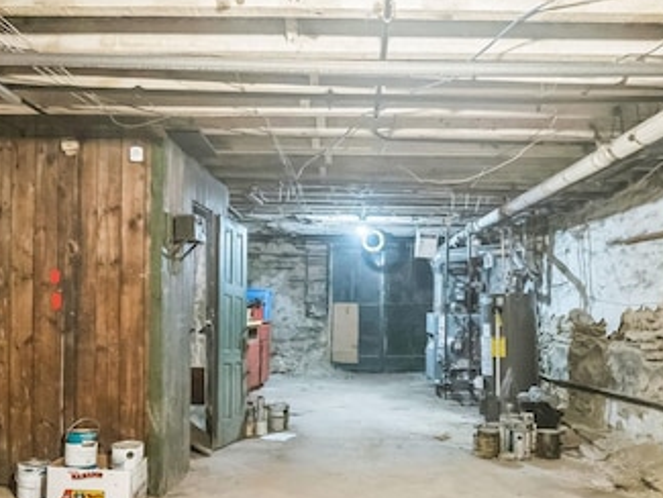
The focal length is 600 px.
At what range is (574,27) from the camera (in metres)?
2.59

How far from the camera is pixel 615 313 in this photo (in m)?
5.36

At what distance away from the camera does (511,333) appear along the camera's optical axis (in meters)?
6.35

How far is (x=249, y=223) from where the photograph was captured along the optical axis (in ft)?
31.0

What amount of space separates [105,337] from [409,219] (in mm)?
5251

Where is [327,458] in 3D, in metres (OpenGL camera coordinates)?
(-0.03, -1.71, -4.83)

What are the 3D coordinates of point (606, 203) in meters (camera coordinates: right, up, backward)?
(2.59, 0.43, -5.63)

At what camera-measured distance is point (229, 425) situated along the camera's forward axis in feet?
17.4

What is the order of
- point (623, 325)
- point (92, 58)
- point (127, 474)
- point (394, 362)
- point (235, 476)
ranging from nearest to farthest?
point (92, 58) < point (127, 474) < point (235, 476) < point (623, 325) < point (394, 362)

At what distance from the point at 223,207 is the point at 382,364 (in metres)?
6.00

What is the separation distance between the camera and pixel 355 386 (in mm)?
9188

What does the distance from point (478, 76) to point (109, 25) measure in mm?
1655

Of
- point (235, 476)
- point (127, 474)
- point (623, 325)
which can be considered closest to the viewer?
point (127, 474)

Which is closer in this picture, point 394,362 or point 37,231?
point 37,231

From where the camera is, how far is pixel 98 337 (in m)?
3.81

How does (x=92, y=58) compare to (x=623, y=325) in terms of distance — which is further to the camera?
(x=623, y=325)

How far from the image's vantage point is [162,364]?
150 inches

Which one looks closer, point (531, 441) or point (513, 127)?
point (513, 127)

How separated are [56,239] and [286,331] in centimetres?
709

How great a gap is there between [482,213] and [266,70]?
552 cm

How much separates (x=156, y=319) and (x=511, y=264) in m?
5.46

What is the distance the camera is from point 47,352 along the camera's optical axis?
3.82 m

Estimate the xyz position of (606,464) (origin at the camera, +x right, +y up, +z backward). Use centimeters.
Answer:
(220, -172, -474)
